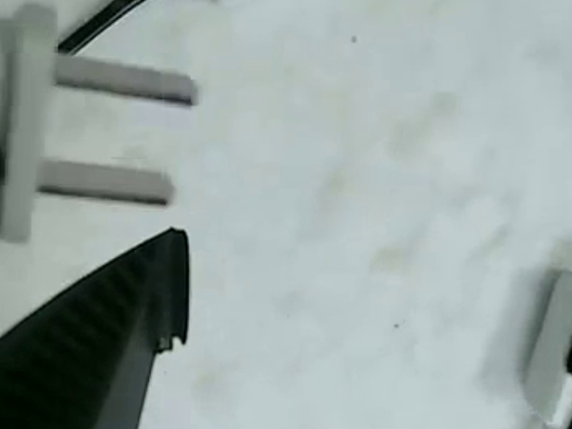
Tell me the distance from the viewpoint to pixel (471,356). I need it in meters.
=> 0.279 metres.
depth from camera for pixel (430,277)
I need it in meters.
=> 0.267 metres.
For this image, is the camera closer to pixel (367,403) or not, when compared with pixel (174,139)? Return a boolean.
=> False
